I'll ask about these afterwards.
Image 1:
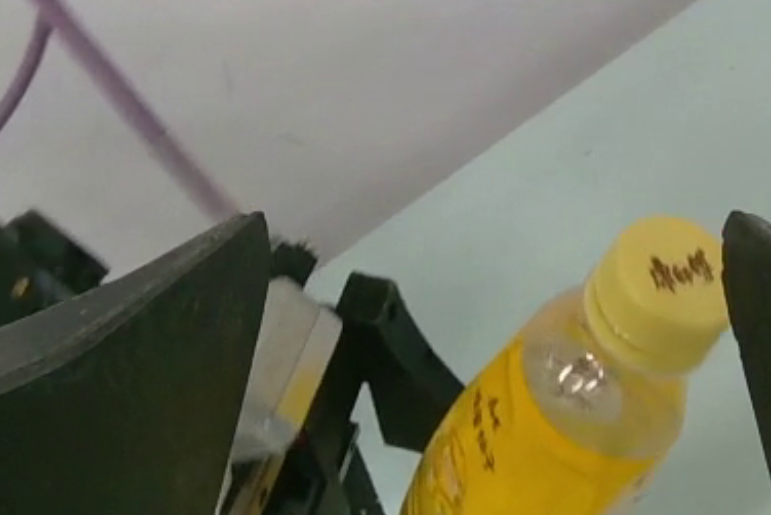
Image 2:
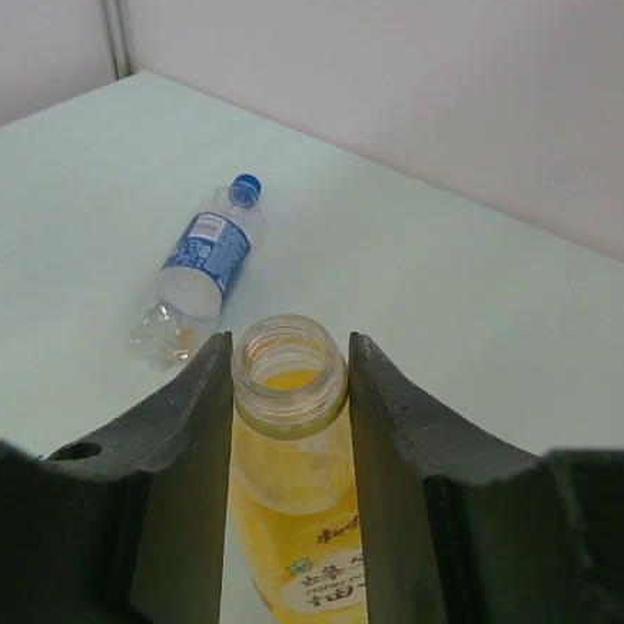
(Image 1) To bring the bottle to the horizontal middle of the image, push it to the left.
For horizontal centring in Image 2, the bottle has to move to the right.
